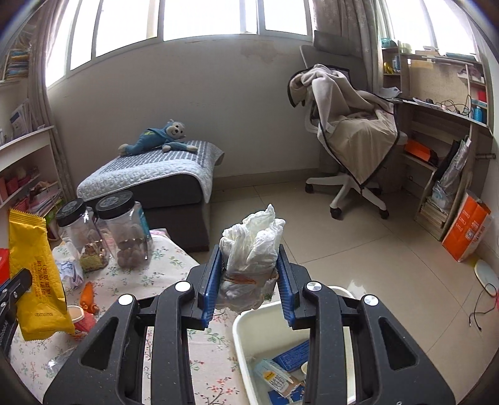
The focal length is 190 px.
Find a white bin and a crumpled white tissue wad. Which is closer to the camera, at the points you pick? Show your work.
White bin: pixel (246, 330), depth ~ 28.1 cm
Crumpled white tissue wad: pixel (253, 249), depth ~ 9.7 cm
Comparison: 9.7 < 28.1
Closer: crumpled white tissue wad
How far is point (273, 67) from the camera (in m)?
0.997
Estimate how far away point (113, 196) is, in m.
0.348
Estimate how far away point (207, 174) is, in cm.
72.1
